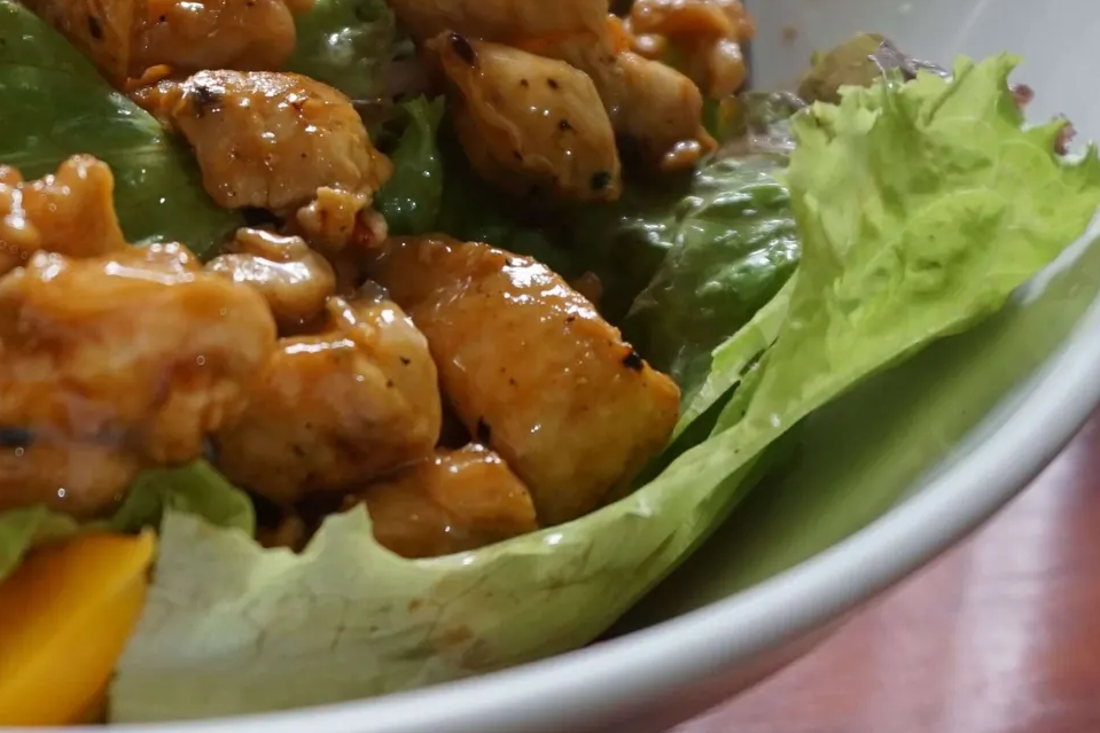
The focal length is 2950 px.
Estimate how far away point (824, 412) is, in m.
0.28
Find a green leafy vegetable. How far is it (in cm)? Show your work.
Pixel: (554, 587)
Endpoints: (114, 719), (1083, 156)
Apparent size = sqrt((1083 - 114)**2 + (719 - 156)**2) = 1121 px
Actual size ~ 10.2 cm
Distance from the camera = focal length * actual size / apparent size = 2950 * 10.2 / 1121 = 26.8 cm
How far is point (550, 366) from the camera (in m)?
0.28
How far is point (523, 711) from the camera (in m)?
0.22
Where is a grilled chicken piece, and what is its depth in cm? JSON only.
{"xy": [106, 371], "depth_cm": 25.1}
